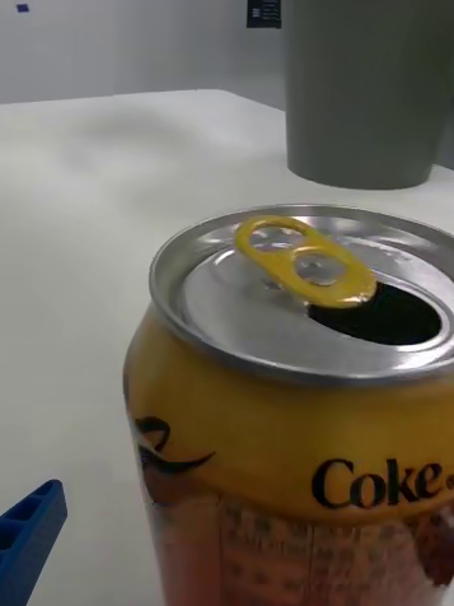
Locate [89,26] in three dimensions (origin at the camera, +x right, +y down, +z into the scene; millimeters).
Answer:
(-416, -839, 1600)

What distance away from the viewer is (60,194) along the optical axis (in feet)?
1.67

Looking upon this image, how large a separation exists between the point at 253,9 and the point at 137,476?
1817 mm

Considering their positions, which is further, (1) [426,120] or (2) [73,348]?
(1) [426,120]

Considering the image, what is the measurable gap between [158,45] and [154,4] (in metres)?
0.11

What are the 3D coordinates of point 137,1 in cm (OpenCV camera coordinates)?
(-27.4, -93.1, 163.0)

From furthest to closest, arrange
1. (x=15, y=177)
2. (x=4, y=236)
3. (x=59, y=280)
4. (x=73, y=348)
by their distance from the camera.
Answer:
(x=15, y=177) → (x=4, y=236) → (x=59, y=280) → (x=73, y=348)

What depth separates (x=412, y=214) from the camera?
466 millimetres

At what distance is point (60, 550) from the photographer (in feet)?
0.56

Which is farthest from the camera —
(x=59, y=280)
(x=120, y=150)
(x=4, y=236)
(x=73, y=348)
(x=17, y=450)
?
(x=120, y=150)

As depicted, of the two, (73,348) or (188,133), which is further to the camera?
(188,133)

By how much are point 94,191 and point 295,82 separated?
23.1 cm

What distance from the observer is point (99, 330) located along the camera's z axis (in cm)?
29.6

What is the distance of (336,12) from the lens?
1.462 feet

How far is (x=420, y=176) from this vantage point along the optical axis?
0.53 metres

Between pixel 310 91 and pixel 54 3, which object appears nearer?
pixel 310 91

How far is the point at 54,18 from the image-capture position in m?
1.55

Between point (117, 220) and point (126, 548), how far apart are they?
322 millimetres

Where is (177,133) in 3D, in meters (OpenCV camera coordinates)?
(-0.071, -0.244, 0.748)

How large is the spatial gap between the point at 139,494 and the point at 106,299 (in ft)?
0.53

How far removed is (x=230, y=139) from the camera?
28.18 inches

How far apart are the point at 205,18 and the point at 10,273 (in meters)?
1.67

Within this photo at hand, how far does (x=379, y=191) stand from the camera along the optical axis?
518mm
